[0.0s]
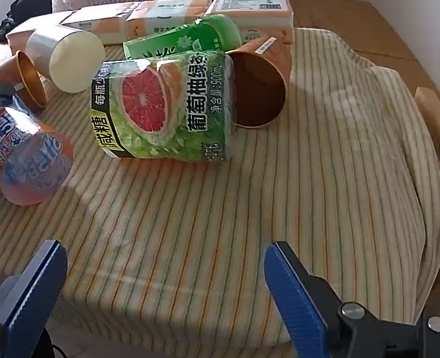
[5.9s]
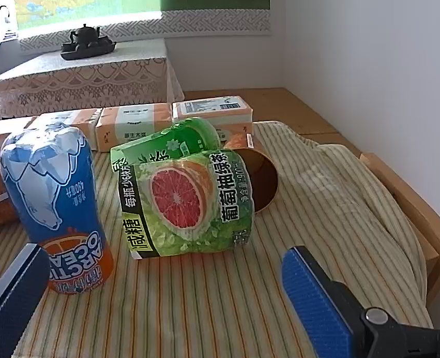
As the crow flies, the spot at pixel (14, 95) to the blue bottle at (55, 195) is 111.0 cm.
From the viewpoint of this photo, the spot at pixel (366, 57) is 106.1 cm away.
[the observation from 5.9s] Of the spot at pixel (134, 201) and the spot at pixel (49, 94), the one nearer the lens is the spot at pixel (134, 201).
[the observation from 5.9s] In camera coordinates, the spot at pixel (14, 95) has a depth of 100.1 cm.
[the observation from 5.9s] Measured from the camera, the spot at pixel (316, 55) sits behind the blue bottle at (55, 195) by 126.3 cm.
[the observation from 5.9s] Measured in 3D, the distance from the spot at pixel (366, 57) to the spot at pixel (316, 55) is 42.0 cm.
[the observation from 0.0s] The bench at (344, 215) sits 21.5 cm from the camera.
